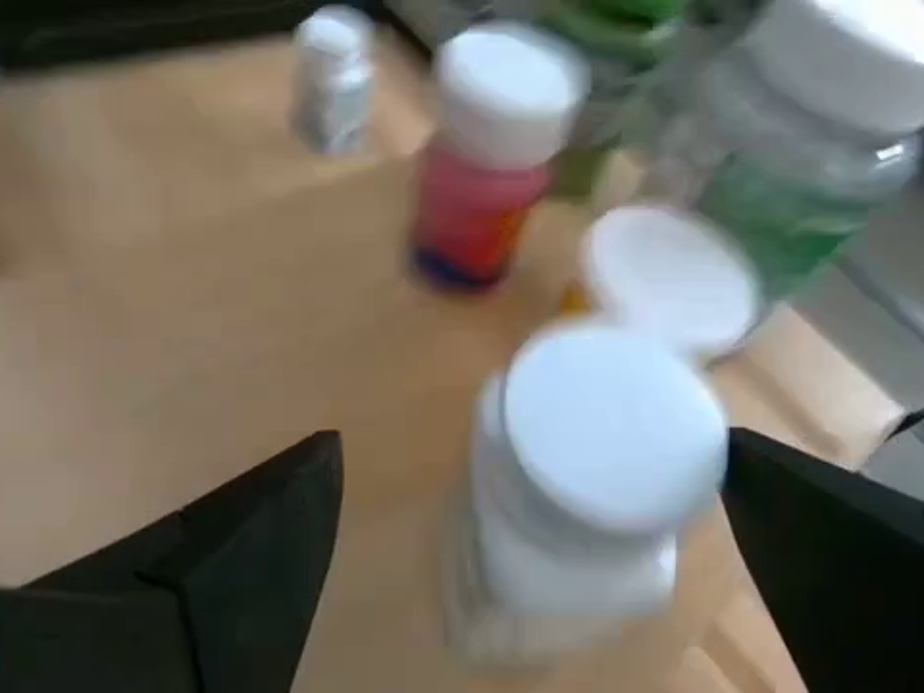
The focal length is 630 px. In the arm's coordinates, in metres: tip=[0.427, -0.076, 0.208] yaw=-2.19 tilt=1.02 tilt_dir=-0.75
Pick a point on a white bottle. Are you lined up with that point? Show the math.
White bottle: at (593, 472)
Where the gripper would land if lowered straight down: (543, 454)
Error right in the picture ≈ 0.004 m
Error up in the picture ≈ -0.008 m
Picture right, in the arm's axes = (cos(yaw), sin(yaw)) = (cos(-2.19), sin(-2.19)) = (-0.580, -0.814)
Picture up, in the arm's axes = (-sin(yaw), cos(yaw)) = (0.814, -0.580)
Move = error right * picture right + error up * picture up = 0.004 * (-0.580, -0.814) + (-0.008) * (0.814, -0.580) = (-0.009, 0.001) m
Goal = tip + move = (0.427, -0.076) + (-0.009, 0.001) = (0.418, -0.075) m
Length of the move = sqrt((-0.009)^2 + 0.001^2) = 0.009 m
Lined up (within 0.02 m)? 0.009 < 0.02, so yes
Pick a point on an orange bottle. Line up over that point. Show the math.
Orange bottle: at (670, 285)
Where the gripper would land if lowered straight down: (543, 454)
Error right in the picture ≈ 0.036 m
Error up in the picture ≈ 0.051 m
Picture right, in the arm's axes = (cos(yaw), sin(yaw)) = (cos(-2.19), sin(-2.19)) = (-0.580, -0.814)
Picture up, in the arm's axes = (-sin(yaw), cos(yaw)) = (0.814, -0.580)
Move = error right * picture right + error up * picture up = 0.036 * (-0.580, -0.814) + 0.051 * (0.814, -0.580) = (0.021, -0.059) m
Goal = tip + move = (0.427, -0.076) + (0.021, -0.059) = (0.448, -0.135) m
Length of the move = sqrt(0.021^2 + (-0.059)^2) = 0.063 m
Already lined up (within 0.02 m)? 0.063 >= 0.02, so no
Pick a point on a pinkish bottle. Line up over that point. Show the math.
Pinkish bottle: at (491, 164)
Where the gripper would land if lowered straight down: (543, 454)
Error right in the picture ≈ -0.007 m
Error up in the picture ≈ 0.092 m
Picture right, in the arm's axes = (cos(yaw), sin(yaw)) = (cos(-2.19), sin(-2.19)) = (-0.580, -0.814)
Picture up, in the arm's axes = (-sin(yaw), cos(yaw)) = (0.814, -0.580)
Move = error right * picture right + error up * picture up = -0.007 * (-0.580, -0.814) + 0.092 * (0.814, -0.580) = (0.079, -0.048) m
Goal = tip + move = (0.427, -0.076) + (0.079, -0.048) = (0.506, -0.124) m
Length of the move = sqrt(0.079^2 + (-0.048)^2) = 0.092 m
Already lined up (within 0.02 m)? 0.092 >= 0.02, so no
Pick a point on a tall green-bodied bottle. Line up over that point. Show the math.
Tall green-bodied bottle: at (817, 133)
Where the gripper would land if lowered straight down: (543, 454)
Error right in the picture ≈ 0.069 m
Error up in the picture ≈ 0.085 m
Picture right, in the arm's axes = (cos(yaw), sin(yaw)) = (cos(-2.19), sin(-2.19)) = (-0.580, -0.814)
Picture up, in the arm's axes = (-sin(yaw), cos(yaw)) = (0.814, -0.580)
Move = error right * picture right + error up * picture up = 0.069 * (-0.580, -0.814) + 0.085 * (0.814, -0.580) = (0.029, -0.105) m
Goal = tip + move = (0.427, -0.076) + (0.029, -0.105) = (0.456, -0.181) m
Length of the move = sqrt(0.029^2 + (-0.105)^2) = 0.109 m
Already lined up (within 0.02 m)? 0.109 >= 0.02, so no
